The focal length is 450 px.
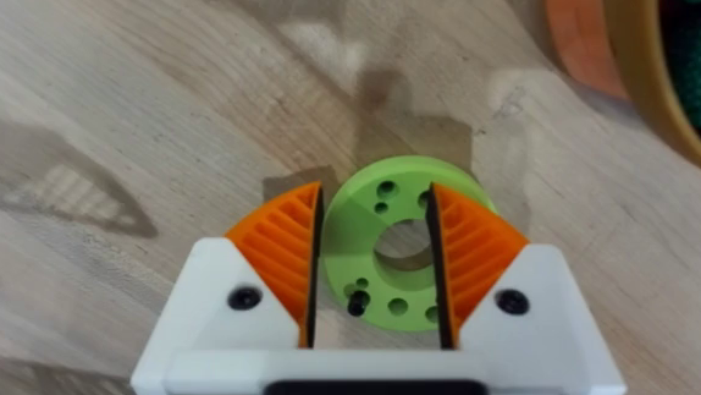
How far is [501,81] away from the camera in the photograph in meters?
0.206

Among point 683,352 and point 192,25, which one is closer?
point 192,25

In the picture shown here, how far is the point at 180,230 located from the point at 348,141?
9.9 cm

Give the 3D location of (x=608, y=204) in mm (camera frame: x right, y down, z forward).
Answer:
(133, 4, 224)

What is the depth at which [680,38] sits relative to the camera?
129mm

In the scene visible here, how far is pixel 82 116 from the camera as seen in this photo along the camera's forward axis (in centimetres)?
21.8

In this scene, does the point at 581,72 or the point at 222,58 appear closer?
the point at 581,72

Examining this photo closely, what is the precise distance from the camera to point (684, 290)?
0.239m

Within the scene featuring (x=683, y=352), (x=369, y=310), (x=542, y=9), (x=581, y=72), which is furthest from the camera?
(x=683, y=352)

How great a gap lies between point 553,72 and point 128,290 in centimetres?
24.5

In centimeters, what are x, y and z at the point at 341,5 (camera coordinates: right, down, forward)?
(-0.4, -8.6, 19.7)

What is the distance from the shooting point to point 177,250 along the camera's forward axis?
0.240 meters

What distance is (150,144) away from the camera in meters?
0.222

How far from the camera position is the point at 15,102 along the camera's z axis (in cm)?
21.7

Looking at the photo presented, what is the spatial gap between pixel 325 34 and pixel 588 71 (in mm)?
111

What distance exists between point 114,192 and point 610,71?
22.4 cm

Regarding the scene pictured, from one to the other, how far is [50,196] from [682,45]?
0.902ft

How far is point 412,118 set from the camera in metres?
0.213

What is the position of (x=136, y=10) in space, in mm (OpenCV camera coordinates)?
(-96, -84, 202)

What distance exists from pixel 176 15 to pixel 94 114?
0.063 metres

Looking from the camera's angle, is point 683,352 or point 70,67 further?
point 683,352

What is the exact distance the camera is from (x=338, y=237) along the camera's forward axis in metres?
0.221

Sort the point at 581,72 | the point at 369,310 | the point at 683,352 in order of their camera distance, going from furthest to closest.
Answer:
1. the point at 683,352
2. the point at 369,310
3. the point at 581,72
